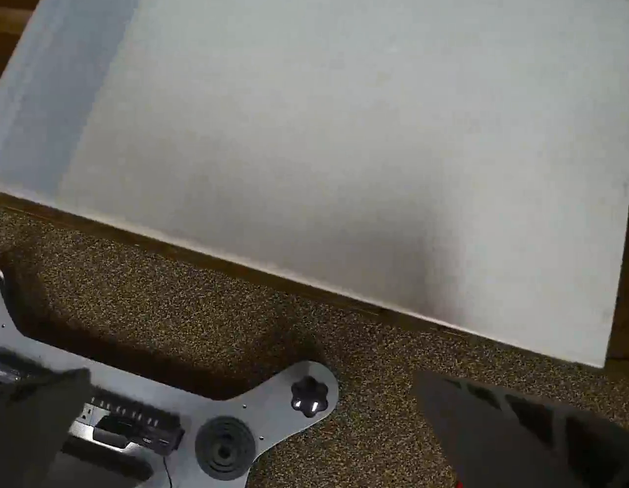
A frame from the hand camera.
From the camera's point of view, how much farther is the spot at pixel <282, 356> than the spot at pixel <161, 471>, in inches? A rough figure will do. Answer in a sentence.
It's 6 inches farther away.
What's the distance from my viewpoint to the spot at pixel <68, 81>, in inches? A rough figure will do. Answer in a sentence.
I'd estimate 5 inches.
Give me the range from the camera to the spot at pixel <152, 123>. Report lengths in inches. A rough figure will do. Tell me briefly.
Somewhere near 5 inches.
